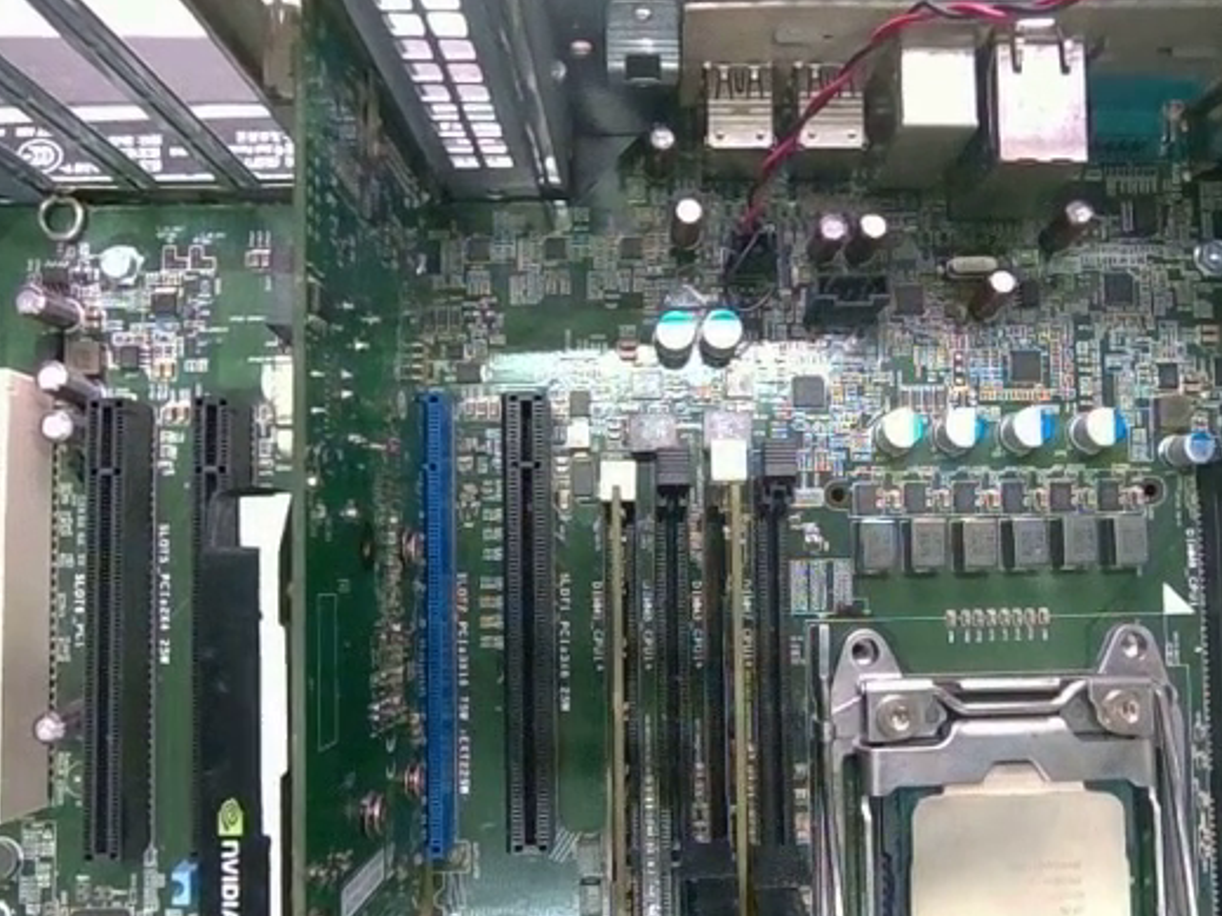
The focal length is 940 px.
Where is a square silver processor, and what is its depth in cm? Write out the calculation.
Position in the image: (1023, 855)
Edge pixels: (912, 874), (1131, 874)
Size in pixels = 1131 − 912 = 219 px
Physical size ≈ 4.3 cm
Distance from the camera = focal length × physical size / size in pixels = 940 × 4.3 / 219 = 18.5 cm
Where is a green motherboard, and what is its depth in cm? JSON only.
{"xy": [1037, 455], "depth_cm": 19.3}
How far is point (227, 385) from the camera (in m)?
0.19
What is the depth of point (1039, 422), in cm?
18.5
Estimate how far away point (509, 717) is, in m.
0.18
